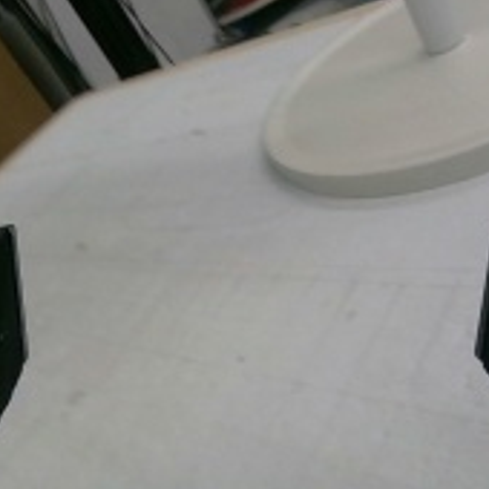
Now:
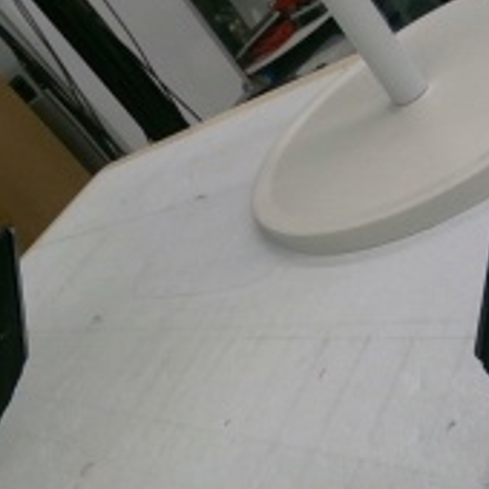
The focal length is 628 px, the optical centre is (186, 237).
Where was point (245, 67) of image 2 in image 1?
[219, 17]
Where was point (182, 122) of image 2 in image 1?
[155, 63]
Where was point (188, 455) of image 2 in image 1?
[196, 390]
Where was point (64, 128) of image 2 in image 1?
[27, 56]
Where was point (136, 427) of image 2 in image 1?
[133, 358]
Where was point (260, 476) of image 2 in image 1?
[283, 414]
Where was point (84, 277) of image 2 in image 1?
[64, 204]
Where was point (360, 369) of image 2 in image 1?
[395, 314]
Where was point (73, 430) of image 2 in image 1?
[58, 357]
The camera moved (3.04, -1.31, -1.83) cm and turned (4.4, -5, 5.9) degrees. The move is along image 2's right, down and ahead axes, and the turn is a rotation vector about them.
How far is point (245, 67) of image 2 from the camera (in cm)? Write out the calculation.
Match in image 1: (219, 17)
Lens distortion: small
Without the rotation = (219, 17) rotated by (-4.4, 5, -5.9) degrees = (253, 64)
Parallax in x = 253 - 245 = 8 px, too small to triangulate
Depth ~ 282.4 cm
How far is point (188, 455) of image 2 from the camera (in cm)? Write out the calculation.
Match in image 1: (196, 390)
Lens distortion: small
Without the rotation = (196, 390) rotated by (-4.4, 5, -5.9) degrees = (270, 438)
Parallax in x = 270 - 188 = 82 px
Pixels from centre = 270 - 186 = 84 px
Depth = (focal length * move right - pixels from centre * move ahead) / parallax = (628 * 3.04 - 84 * (-1.83)) / 82 = (1909.12 - (-153.72)) / 82 = 2062.84 / 82 = 25.2 cm
